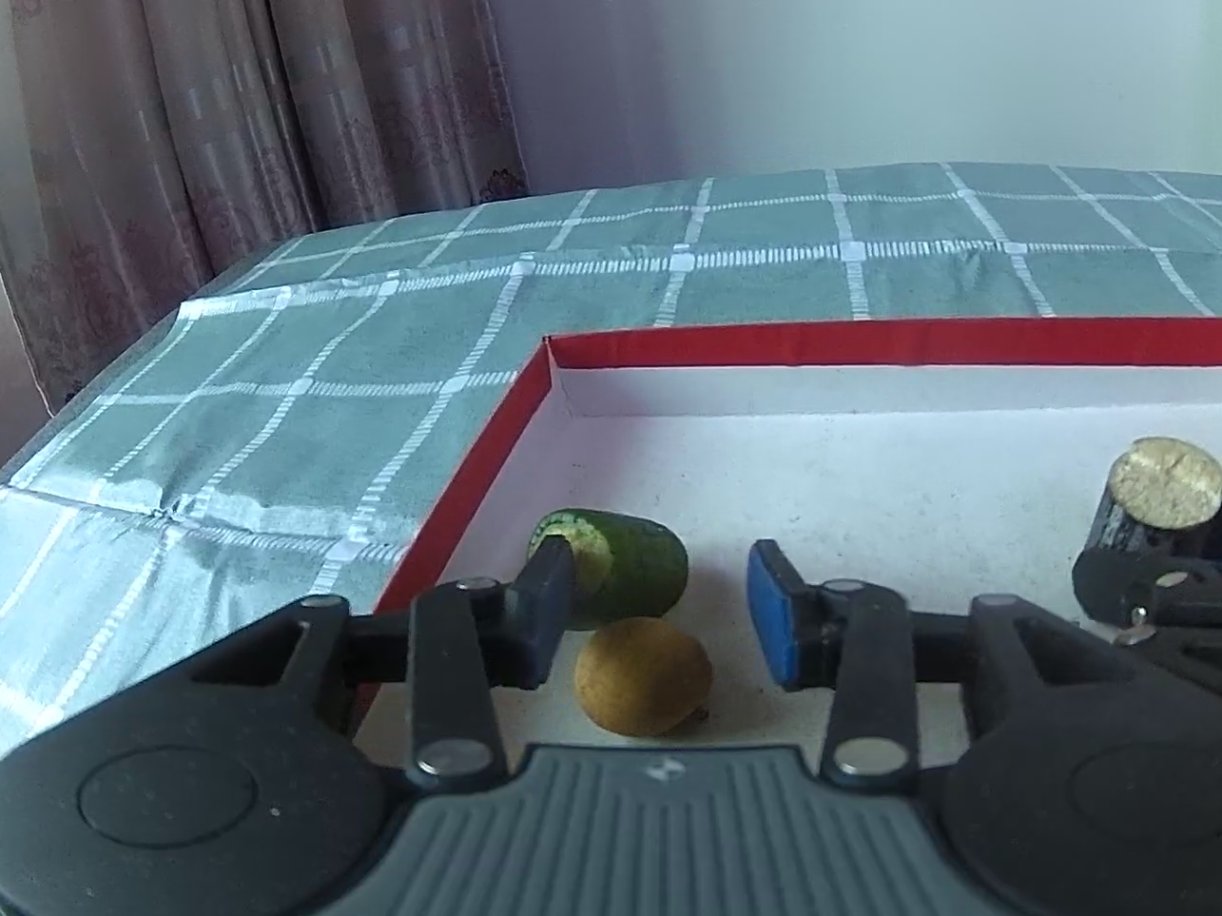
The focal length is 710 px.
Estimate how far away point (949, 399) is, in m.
0.24
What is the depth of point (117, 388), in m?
0.38
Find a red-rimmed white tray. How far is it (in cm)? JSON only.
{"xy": [874, 341], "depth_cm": 23.8}
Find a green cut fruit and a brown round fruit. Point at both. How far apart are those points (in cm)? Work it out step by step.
Green cut fruit: at (631, 560), depth ~ 15.5 cm
Brown round fruit: at (642, 676), depth ~ 14.5 cm
Difference across the image ~ 2.4 cm
Depth difference = 15.5 - 14.5 = 1.0 cm
Distance = sqrt(difference across the image**2 + depth difference**2) = sqrt(2.4**2 + 1.0**2) = 2.6 cm
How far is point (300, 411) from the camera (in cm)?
30.8
